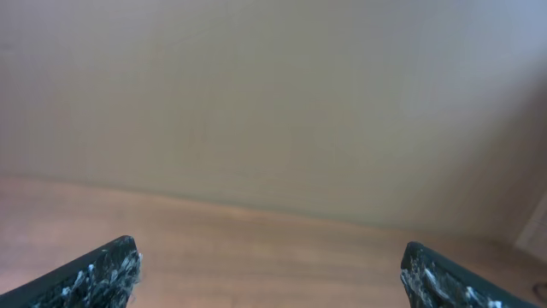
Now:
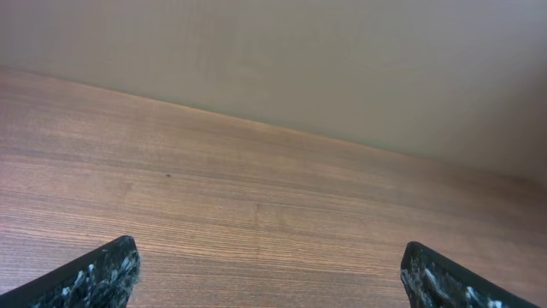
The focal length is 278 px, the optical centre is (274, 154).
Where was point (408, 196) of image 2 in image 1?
[382, 273]
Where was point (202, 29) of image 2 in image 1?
[181, 130]
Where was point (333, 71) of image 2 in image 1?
[301, 157]
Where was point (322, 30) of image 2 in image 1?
[287, 124]
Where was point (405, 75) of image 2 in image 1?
[365, 157]
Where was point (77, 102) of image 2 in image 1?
[58, 204]
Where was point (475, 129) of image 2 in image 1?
[437, 198]
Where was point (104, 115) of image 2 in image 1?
[84, 215]
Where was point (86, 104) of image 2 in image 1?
[67, 206]
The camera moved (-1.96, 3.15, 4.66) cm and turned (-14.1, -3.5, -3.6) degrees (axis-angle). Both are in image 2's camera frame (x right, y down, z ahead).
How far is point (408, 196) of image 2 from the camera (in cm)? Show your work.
In image 1: (382, 273)
Lens distortion: small
Corrected for the turn = (382, 273) rotated by (14.1, 3.5, 3.6) degrees = (388, 207)
Shift in x = 388 - 408 = -20 px
Pixels from centre = 388 - 274 = 114 px
Depth = (focal length * move right - pixels from centre * move ahead) / shift = (278 * (-1.96) - 114 * 4.66) / (-20) = (-544.88 - 531.24) / (-20) = -1076.12 / (-20) = 53.8 cm
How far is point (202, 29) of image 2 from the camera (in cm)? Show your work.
In image 1: (181, 130)
Lens distortion: small
Corrected for the turn = (181, 130) rotated by (14.1, 3.5, 3.6) degrees = (199, 54)
Shift in y = 54 - 29 = 25 px
Pixels from centre = 54 - 154 = -100 px
Depth = (focal length * move down - pixels from centre * move ahead) / shift = (278 * 3.15 - (-100) * 4.66) / 25 = (875.7 - (-466)) / 25 = 1341.7 / 25 = 53.7 cm
